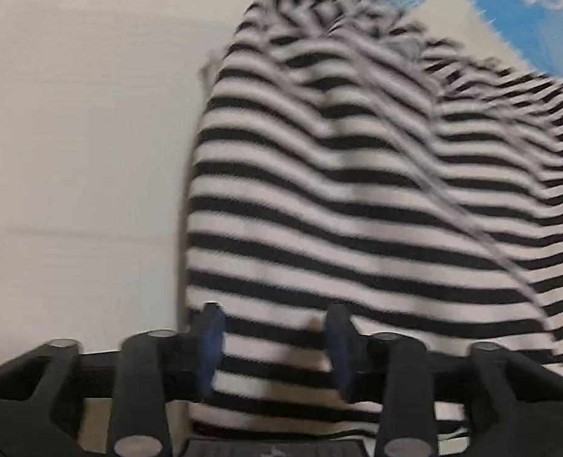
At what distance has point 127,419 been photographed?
0.069 meters

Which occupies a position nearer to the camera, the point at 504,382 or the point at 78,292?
the point at 504,382

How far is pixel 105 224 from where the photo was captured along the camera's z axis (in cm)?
20.1

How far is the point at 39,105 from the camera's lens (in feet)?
0.672

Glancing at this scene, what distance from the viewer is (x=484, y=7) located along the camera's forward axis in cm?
39.5

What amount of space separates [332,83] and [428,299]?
0.105 metres

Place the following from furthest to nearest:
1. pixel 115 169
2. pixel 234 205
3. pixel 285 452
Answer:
1. pixel 115 169
2. pixel 234 205
3. pixel 285 452

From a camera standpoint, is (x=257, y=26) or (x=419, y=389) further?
(x=257, y=26)

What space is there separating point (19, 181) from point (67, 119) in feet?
0.135

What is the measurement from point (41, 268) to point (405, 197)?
0.532 ft

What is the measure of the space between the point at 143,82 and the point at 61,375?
0.186 metres

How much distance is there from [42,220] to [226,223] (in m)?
0.089

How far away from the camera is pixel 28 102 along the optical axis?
0.203 m

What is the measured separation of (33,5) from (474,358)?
0.277 m

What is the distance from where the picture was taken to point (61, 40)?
0.220 m

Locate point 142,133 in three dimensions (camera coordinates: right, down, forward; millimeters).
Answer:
(-70, -47, 221)

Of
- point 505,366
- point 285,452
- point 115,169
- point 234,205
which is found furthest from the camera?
point 115,169

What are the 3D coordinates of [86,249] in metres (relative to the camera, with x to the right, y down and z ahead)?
(-0.088, 0.010, 0.194)

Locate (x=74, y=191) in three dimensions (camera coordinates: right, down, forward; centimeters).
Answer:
(-9.7, -1.6, 20.0)

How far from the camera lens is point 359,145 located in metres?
0.193

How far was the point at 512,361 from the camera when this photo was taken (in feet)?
0.290

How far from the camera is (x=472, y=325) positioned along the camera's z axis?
0.190m
